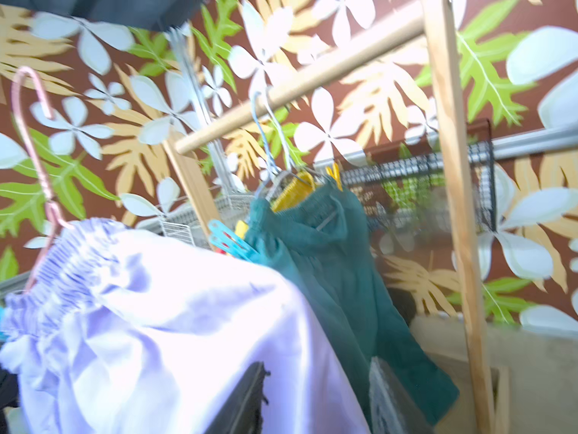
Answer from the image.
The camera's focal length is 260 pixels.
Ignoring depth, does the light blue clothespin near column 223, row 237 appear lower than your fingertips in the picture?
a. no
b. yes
a
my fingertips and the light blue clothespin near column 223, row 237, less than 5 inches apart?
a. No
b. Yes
a
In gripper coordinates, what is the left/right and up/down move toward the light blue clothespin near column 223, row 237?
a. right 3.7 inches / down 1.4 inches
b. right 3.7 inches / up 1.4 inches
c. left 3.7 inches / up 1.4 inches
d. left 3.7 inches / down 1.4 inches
d
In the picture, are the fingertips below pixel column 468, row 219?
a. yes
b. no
a
